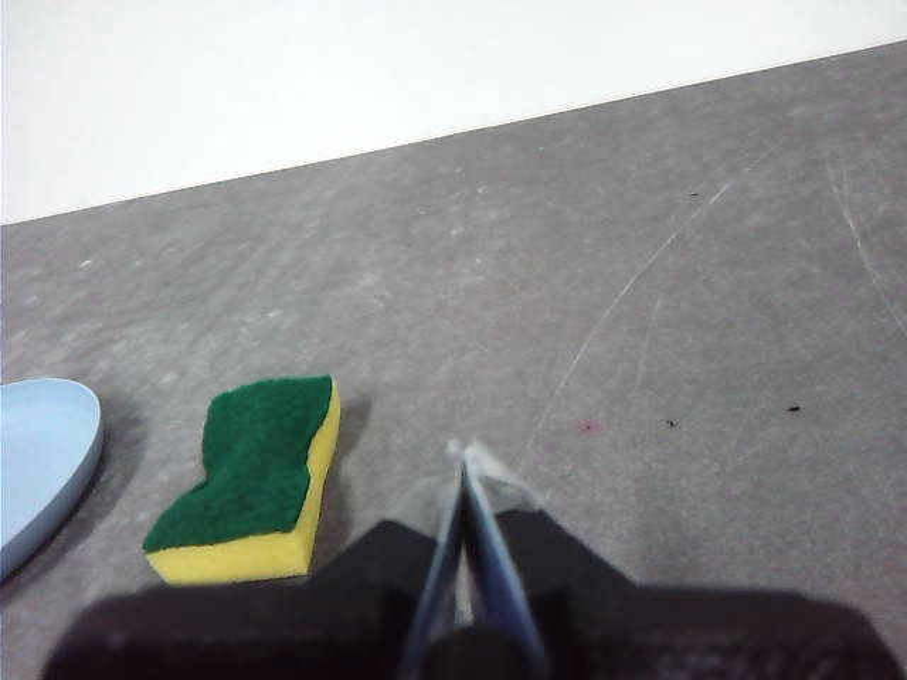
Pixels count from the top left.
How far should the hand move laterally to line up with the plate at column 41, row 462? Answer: With respect to the gripper tips, the lateral displacement of the plate at column 41, row 462 is 24.3 cm to the left.
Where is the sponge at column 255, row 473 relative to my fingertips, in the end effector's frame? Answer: Using the gripper's own axes, the move from the fingertips to the sponge at column 255, row 473 is 9.1 cm to the left, 8.4 cm down and 12.4 cm forward.
